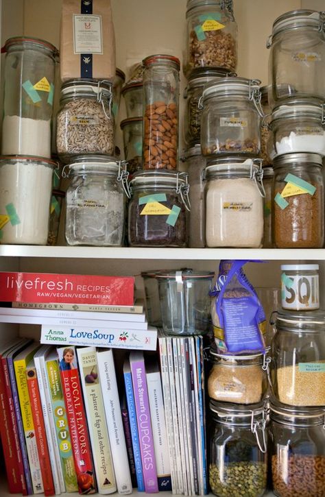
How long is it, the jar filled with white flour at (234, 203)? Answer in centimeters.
About 16 centimeters

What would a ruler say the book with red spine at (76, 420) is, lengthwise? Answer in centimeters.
About 26 centimeters

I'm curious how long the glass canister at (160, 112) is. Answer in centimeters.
About 21 centimeters

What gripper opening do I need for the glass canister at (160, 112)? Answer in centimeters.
About 6 centimeters

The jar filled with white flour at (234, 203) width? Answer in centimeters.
About 10 centimeters

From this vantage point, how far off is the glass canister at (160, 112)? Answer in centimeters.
About 128 centimeters

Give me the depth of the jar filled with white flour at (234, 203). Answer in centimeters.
About 121 centimeters

